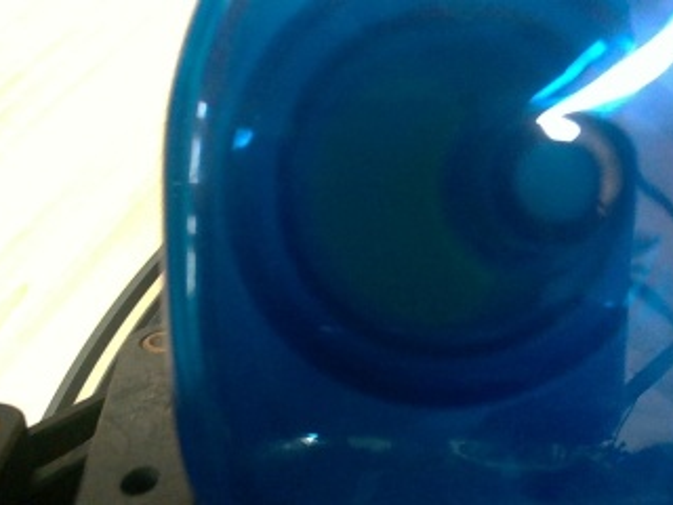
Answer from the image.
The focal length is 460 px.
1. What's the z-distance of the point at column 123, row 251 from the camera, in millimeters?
about 192 mm
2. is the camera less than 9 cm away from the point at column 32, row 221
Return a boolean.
false
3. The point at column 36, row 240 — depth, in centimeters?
about 19.1 cm
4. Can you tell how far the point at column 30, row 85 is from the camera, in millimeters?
about 206 mm
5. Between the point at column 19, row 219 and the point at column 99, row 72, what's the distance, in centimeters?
about 7.9 cm
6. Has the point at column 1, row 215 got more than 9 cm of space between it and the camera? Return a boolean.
true
